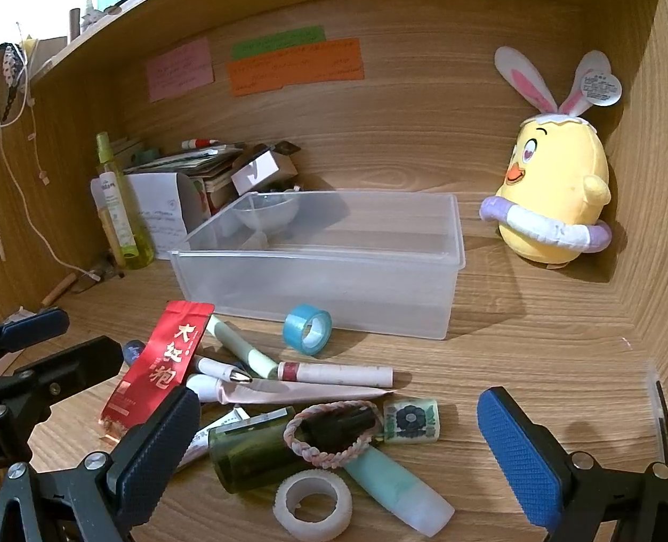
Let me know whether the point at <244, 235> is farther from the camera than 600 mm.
No.

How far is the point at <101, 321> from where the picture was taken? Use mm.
336 mm.

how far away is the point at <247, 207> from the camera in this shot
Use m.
0.406 m.

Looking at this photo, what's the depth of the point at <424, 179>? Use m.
0.454 m.

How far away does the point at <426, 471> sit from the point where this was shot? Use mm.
160 mm.

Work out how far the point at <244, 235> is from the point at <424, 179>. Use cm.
26.4 cm.

